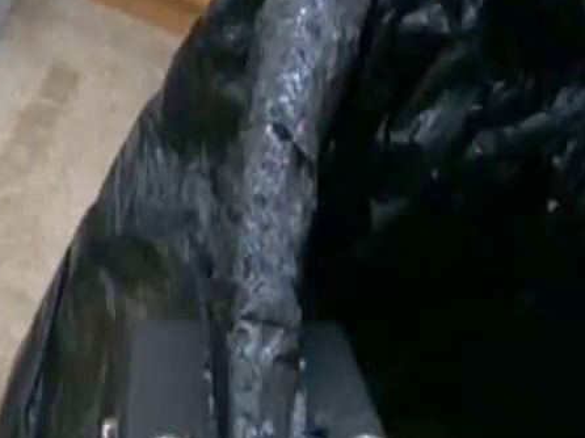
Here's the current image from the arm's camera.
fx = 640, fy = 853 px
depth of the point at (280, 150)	11.6 centimeters.
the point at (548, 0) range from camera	17.6 centimeters.
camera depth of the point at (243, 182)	11.6 centimeters.
